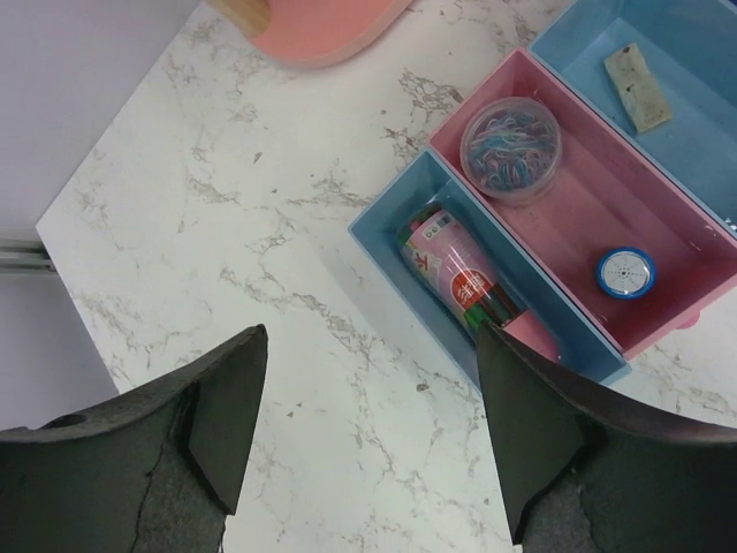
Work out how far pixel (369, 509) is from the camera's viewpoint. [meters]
0.367 m.
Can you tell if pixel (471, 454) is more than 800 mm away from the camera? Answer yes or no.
No.
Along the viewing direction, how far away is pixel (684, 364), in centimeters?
28.1 cm.
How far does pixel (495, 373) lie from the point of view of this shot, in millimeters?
125 mm.
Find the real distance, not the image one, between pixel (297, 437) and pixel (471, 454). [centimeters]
15.2 cm.
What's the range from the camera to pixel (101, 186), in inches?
19.5 in.
